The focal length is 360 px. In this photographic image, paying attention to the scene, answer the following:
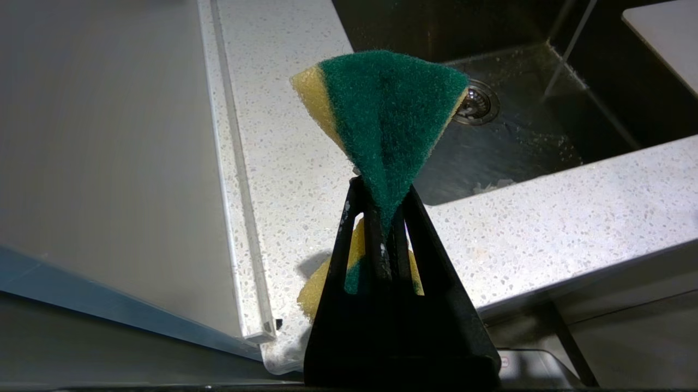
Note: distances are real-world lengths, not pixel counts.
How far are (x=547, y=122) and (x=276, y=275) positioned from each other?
58.2 cm

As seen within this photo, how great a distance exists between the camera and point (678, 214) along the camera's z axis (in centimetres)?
31.0

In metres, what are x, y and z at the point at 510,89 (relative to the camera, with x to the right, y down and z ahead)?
(0.310, -0.216, 0.675)

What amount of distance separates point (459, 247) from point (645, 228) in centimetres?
16.7

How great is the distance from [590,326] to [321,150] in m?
0.898

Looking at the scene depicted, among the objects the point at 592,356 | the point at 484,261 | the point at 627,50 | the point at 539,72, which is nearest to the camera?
the point at 484,261

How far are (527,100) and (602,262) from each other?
45.8cm

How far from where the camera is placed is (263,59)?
396 mm

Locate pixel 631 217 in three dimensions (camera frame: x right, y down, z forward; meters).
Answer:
(0.250, 0.015, 0.308)

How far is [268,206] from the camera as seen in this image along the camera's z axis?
1.015ft

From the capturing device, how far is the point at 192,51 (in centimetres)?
31.0

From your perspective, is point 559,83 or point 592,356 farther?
point 592,356

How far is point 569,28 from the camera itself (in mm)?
678

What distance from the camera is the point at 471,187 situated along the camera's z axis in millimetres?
578

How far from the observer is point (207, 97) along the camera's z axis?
1.006 feet

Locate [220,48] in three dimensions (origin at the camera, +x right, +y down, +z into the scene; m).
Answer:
(-0.143, -0.169, 0.389)

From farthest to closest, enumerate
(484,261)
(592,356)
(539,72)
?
(592,356) → (539,72) → (484,261)

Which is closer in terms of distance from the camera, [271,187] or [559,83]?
[271,187]

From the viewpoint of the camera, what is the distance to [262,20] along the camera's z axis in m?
0.432

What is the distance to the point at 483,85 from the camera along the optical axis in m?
0.683

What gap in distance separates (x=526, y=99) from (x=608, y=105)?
135 millimetres

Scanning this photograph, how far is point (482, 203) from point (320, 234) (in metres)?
0.147

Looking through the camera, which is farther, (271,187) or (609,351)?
(609,351)
